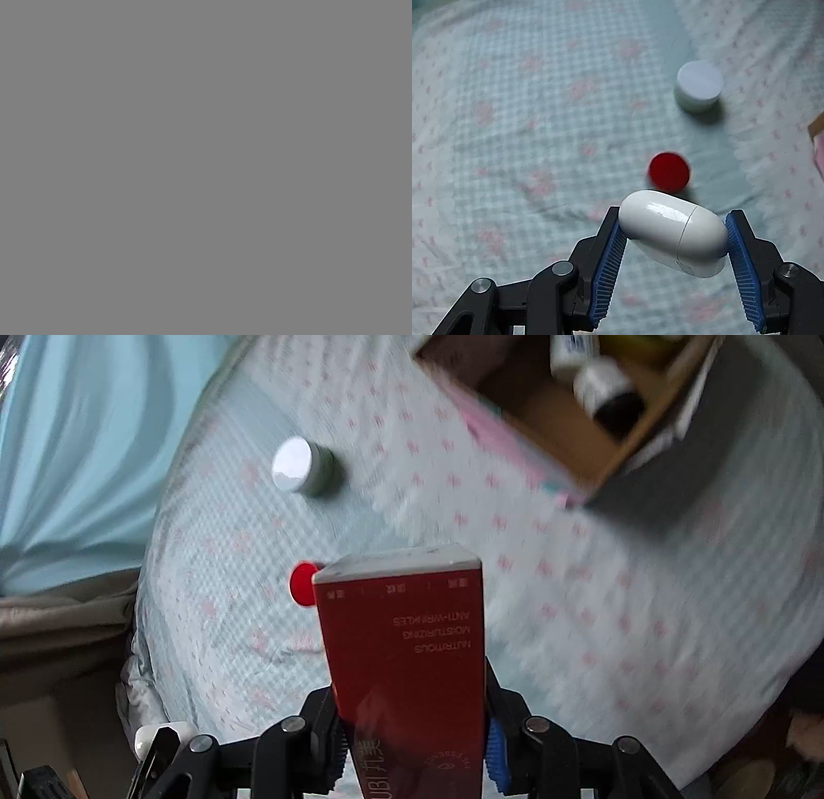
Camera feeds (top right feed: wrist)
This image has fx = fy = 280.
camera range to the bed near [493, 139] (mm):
404
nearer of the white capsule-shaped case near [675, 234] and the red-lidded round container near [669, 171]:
white capsule-shaped case
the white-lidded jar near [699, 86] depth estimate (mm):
377
